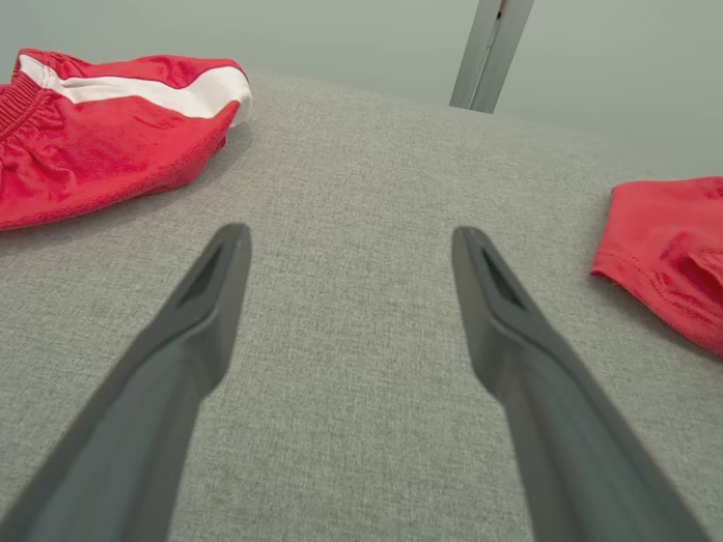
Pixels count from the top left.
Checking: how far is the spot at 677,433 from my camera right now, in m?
Approximately 0.227 meters
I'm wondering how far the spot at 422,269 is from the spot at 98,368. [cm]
Approximately 15.8 centimeters
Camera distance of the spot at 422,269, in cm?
Approximately 26.9 centimeters
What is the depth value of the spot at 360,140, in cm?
Approximately 36.4 centimeters
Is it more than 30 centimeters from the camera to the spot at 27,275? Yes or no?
No
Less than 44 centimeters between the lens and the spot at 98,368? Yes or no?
Yes
